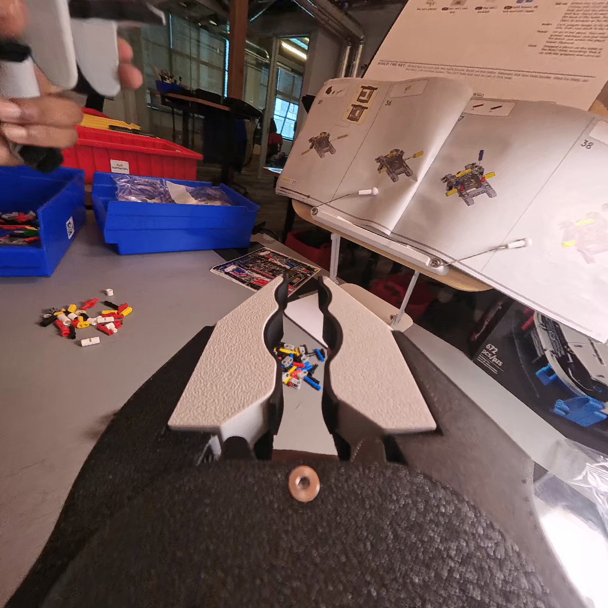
Query: Tell me the distance between the camera and the spot at (318, 15).
Result: The spot at (318, 15) sits about 3.603 meters away.
Query: I want to know how far the spot at (32, 295) is from the camera.
Result: Estimated at 0.354 meters.
Query: closest to cam between the spot at (293, 241) and the spot at (82, 187)?
Result: I'd say the spot at (82, 187).
Query: Find the distance between the spot at (293, 241) and the spot at (16, 83).
Result: Looks like 1.990 meters.
